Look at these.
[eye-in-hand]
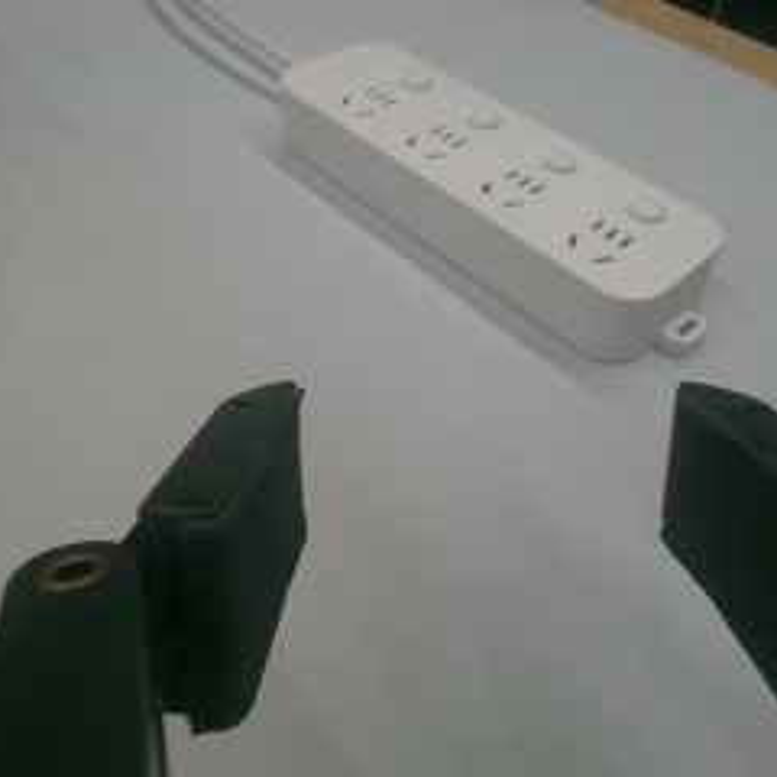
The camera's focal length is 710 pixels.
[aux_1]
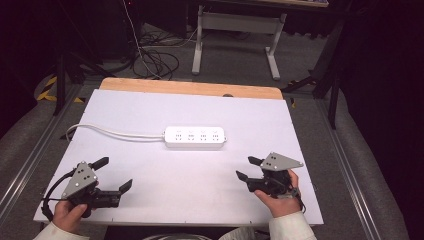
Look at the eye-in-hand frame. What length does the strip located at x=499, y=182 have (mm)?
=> Probably 200 mm.
